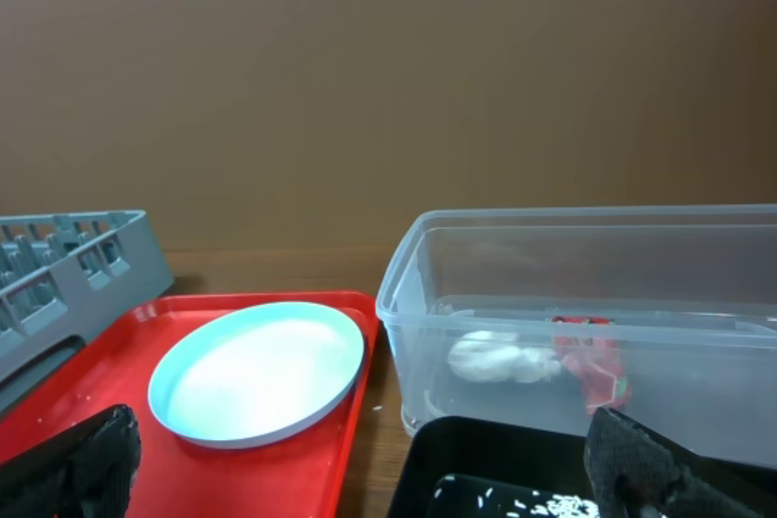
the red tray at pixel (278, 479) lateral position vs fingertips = Left: 57 mm.
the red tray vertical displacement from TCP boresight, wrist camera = Down: 191 mm.
